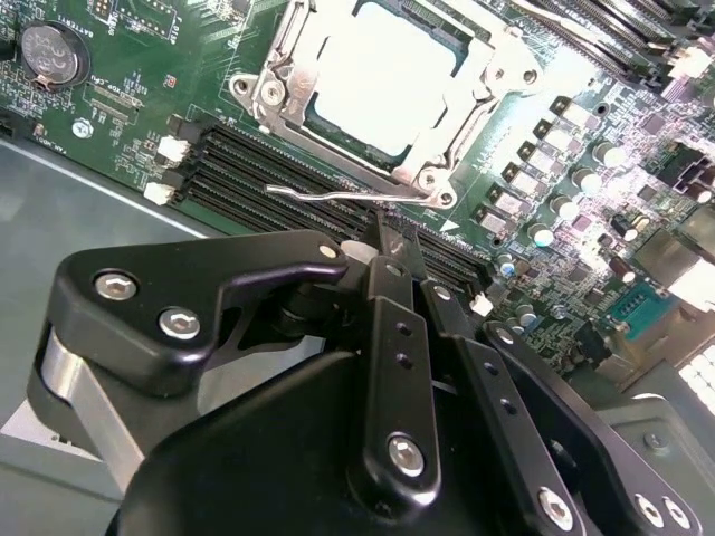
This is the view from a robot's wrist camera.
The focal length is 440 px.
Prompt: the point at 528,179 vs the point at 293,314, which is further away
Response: The point at 528,179.

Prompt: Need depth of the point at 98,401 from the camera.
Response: Approximately 2.7 in.

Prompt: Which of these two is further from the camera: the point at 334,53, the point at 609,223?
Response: The point at 609,223.

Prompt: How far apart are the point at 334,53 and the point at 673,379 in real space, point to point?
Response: Approximately 7.5 in.

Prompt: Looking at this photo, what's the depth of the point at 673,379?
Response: Approximately 7.3 in.

